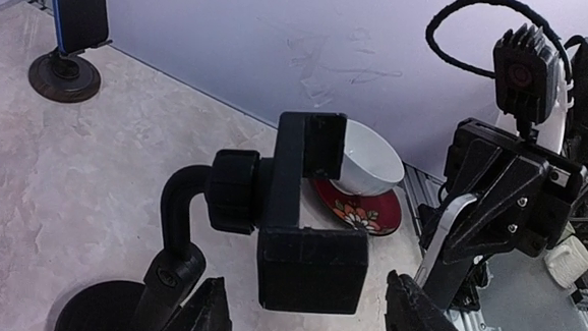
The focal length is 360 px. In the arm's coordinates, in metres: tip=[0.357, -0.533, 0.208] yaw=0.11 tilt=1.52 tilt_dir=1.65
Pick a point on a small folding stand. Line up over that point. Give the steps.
Small folding stand: at (63, 77)
Spot straight below the gripper: (307, 292)
Offset right in the image ≈ -0.222 m
Offset up in the image ≈ 0.273 m
Image right, in the arm's axes = (cos(yaw), sin(yaw)) = (cos(0.11), sin(0.11)) = (0.994, 0.110)
Image up, in the arm's axes = (-sin(yaw), cos(yaw)) = (-0.110, 0.994)
Move = offset right · image right + offset up · image up = -0.222 · (0.994, 0.110) + 0.273 · (-0.110, 0.994) = (-0.251, 0.247) m
Target = tip + move = (0.357, -0.533) + (-0.251, 0.247) = (0.106, -0.286) m
Distance to move = √((-0.251)² + 0.247²) = 0.352 m
Lined up before moving (within 0.02 m)? 0.352 ≥ 0.02, so no
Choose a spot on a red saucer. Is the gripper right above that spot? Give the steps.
Red saucer: at (375, 213)
Spot straight below the gripper: (307, 292)
Offset right in the image ≈ 0.217 m
Offset up in the image ≈ 0.294 m
Image right, in the arm's axes = (cos(yaw), sin(yaw)) = (cos(0.11), sin(0.11)) = (0.994, 0.110)
Image up, in the arm's axes = (-sin(yaw), cos(yaw)) = (-0.110, 0.994)
Move = offset right · image right + offset up · image up = 0.217 · (0.994, 0.110) + 0.294 · (-0.110, 0.994) = (0.183, 0.316) m
Target = tip + move = (0.357, -0.533) + (0.183, 0.316) = (0.540, -0.217) m
Distance to move = √(0.183² + 0.316²) = 0.365 m
Lined up (within 0.02 m)? 0.365 ≥ 0.02, so no
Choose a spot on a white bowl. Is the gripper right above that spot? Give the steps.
White bowl: at (359, 179)
Spot straight below the gripper: (307, 292)
Offset right in the image ≈ 0.153 m
Offset up in the image ≈ 0.280 m
Image right, in the arm's axes = (cos(yaw), sin(yaw)) = (cos(0.11), sin(0.11)) = (0.994, 0.110)
Image up, in the arm's axes = (-sin(yaw), cos(yaw)) = (-0.110, 0.994)
Move = offset right · image right + offset up · image up = 0.153 · (0.994, 0.110) + 0.280 · (-0.110, 0.994) = (0.121, 0.295) m
Target = tip + move = (0.357, -0.533) + (0.121, 0.295) = (0.478, -0.238) m
Distance to move = √(0.121² + 0.295²) = 0.319 m
Lined up (within 0.02 m)? 0.319 ≥ 0.02, so no
